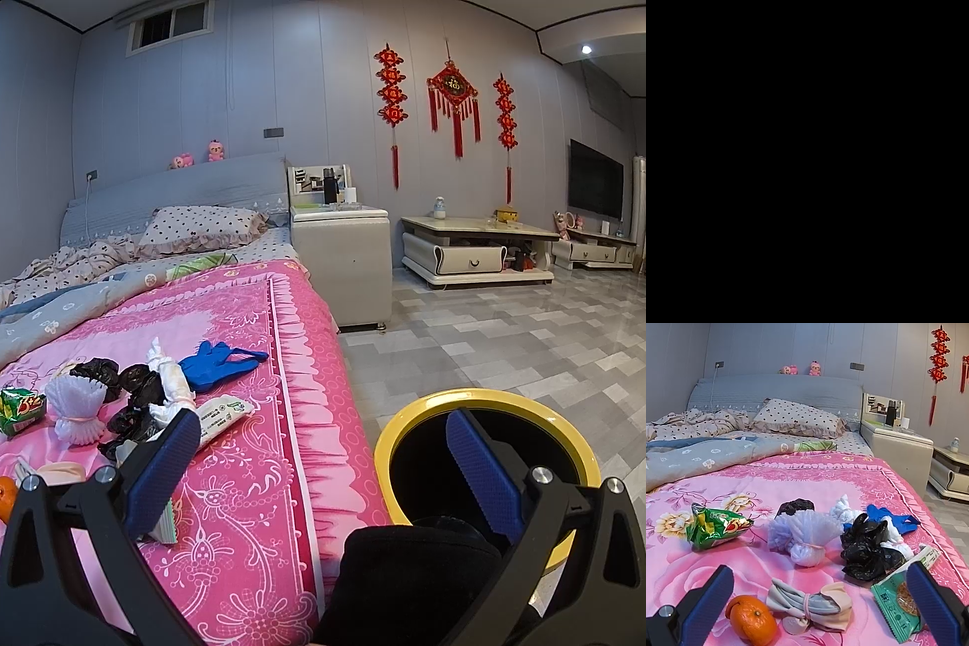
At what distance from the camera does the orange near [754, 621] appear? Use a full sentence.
The orange near [754, 621] is at a depth of 0.16 meters.
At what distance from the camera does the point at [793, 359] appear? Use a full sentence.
The point at [793, 359] is at a depth of 2.24 meters.
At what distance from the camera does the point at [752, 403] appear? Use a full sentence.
The point at [752, 403] is at a depth of 2.13 meters.
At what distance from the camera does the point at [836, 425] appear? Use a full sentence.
The point at [836, 425] is at a depth of 1.76 meters.
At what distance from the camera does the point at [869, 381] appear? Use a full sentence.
The point at [869, 381] is at a depth of 2.23 meters.
